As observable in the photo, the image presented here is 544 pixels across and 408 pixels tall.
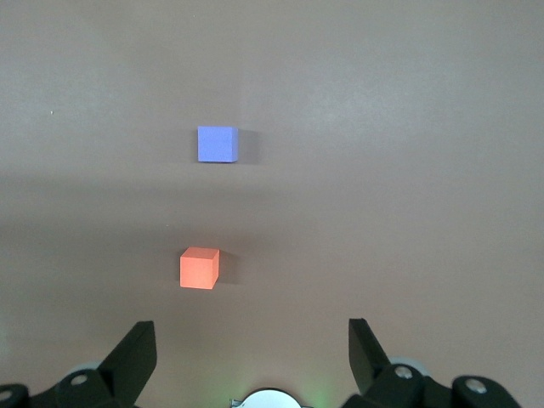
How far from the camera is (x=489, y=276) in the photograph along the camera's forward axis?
25.19 inches

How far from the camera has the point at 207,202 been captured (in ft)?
2.135

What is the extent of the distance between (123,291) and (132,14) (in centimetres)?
54.5

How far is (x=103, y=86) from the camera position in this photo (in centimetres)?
62.0

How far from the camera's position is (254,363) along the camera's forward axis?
28.09 inches

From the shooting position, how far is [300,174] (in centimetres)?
62.7

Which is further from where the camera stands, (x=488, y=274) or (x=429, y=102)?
(x=488, y=274)

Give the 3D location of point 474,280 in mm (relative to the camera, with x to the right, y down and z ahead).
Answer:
(396, 148, 643)

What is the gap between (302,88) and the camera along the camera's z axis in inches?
23.47

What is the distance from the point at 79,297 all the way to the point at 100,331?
9.0cm

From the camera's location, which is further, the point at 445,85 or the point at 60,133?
the point at 60,133

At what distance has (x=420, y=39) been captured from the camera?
1.857ft

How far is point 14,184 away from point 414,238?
81.6 centimetres

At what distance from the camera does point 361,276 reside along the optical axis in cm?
65.8

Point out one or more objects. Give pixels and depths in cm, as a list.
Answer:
- purple block (217, 144): 56.1 cm
- orange block (200, 269): 61.5 cm

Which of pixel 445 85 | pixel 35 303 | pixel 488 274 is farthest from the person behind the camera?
pixel 35 303

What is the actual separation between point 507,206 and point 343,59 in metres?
0.409

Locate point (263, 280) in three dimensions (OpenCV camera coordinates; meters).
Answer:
(-0.021, 0.155, 0.675)
